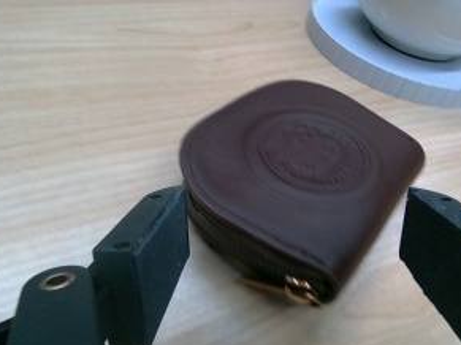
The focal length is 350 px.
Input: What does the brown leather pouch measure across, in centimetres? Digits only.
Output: 8.3
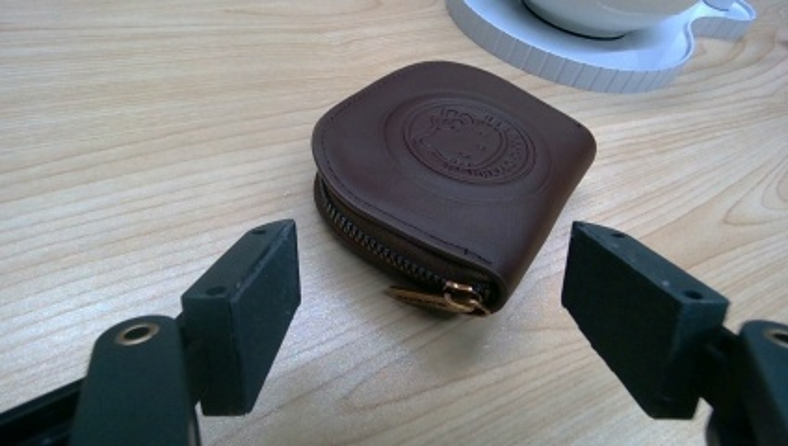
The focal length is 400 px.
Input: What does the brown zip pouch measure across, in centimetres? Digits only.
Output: 8.5
